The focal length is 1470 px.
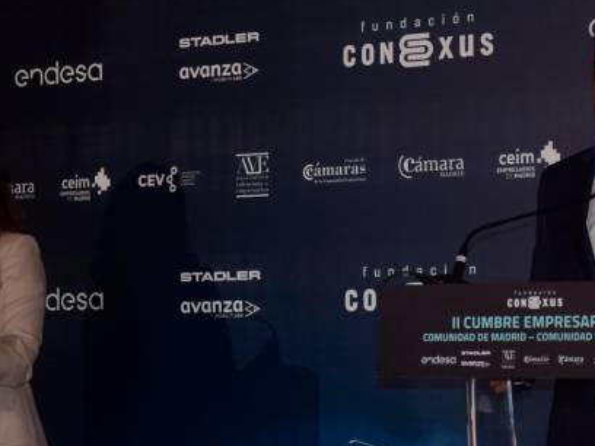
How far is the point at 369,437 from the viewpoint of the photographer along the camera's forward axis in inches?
198

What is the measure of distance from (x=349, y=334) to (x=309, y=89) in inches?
34.4

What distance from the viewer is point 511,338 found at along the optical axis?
105 inches

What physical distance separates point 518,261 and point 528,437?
57 centimetres

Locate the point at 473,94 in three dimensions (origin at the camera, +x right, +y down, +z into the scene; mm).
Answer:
(592, -435, 4936)

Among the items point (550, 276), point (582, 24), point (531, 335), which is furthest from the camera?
point (582, 24)

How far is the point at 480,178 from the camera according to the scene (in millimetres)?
4915

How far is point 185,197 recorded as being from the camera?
5.39 metres

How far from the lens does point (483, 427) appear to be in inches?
113

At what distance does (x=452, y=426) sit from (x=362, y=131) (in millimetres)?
1049

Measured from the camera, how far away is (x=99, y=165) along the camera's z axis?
18.2 ft

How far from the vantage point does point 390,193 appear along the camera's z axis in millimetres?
5038

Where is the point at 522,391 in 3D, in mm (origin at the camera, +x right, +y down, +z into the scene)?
(473, 353, 3099)

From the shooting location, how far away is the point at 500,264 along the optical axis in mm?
4878

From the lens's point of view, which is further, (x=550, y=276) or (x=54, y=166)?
(x=54, y=166)

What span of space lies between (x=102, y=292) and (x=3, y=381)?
1620 mm

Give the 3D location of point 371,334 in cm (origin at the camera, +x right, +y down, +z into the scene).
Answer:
(25, 38, 503)

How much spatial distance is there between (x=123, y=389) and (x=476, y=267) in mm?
1441

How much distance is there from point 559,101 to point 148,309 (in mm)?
1700

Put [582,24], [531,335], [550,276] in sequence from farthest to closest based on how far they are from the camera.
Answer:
[582,24]
[550,276]
[531,335]

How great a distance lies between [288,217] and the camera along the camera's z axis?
205 inches

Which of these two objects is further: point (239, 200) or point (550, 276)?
point (239, 200)

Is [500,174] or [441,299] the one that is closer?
[441,299]
